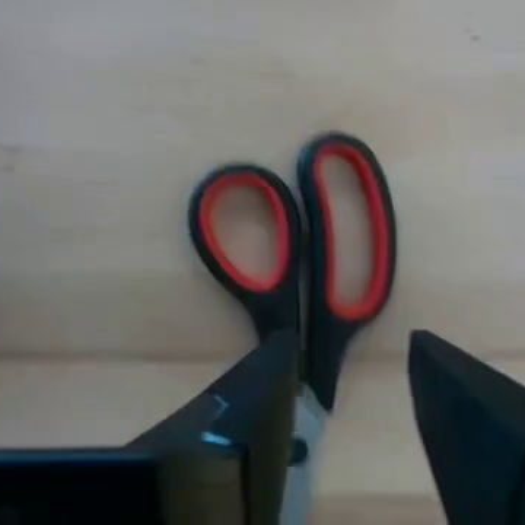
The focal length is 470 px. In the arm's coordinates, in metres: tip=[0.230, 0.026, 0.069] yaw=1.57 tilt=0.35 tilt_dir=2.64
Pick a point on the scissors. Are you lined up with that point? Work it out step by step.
Scissors: at (298, 248)
Going straight down, the gripper lands at: (309, 312)
Offset right in the picture ≈ -0.003 m
Offset up in the picture ≈ 0.023 m
Picture right, in the arm's axes = (cos(yaw), sin(yaw)) = (cos(1.57), sin(1.57)) = (0.001, 1.000)
Picture up, in the arm's axes = (-sin(yaw), cos(yaw)) = (-1.000, 0.001)
Move = offset right * picture right + offset up * picture up = -0.003 * (0.001, 1.000) + 0.023 * (-1.000, 0.001) = (-0.023, -0.003) m
Goal = tip + move = (0.230, 0.026) + (-0.023, -0.003) = (0.207, 0.023) m
Length of the move = sqrt((-0.023)^2 + (-0.003)^2) = 0.023 m
Lined up (within 0.02 m)? 0.023 >= 0.02, so no
